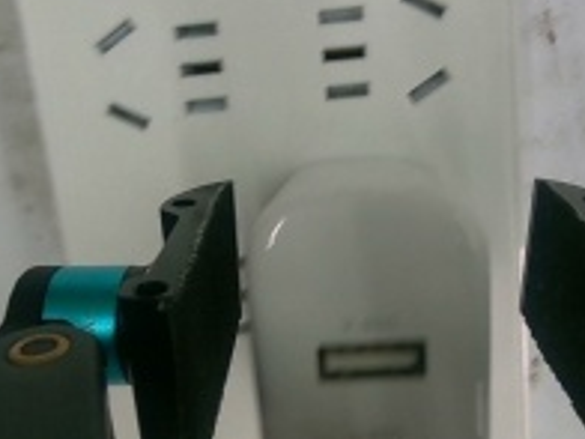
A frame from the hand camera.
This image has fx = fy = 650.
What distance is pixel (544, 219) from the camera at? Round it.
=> 4 inches
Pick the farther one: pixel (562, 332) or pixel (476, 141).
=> Pixel (476, 141)
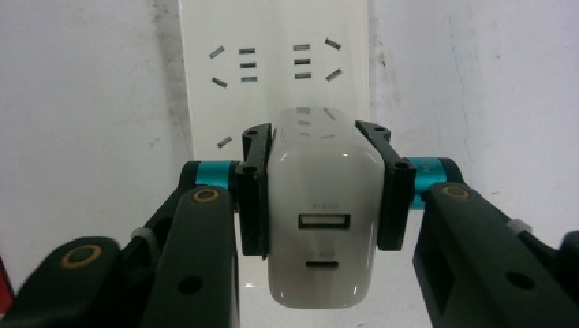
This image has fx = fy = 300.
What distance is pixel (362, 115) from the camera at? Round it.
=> 5 inches
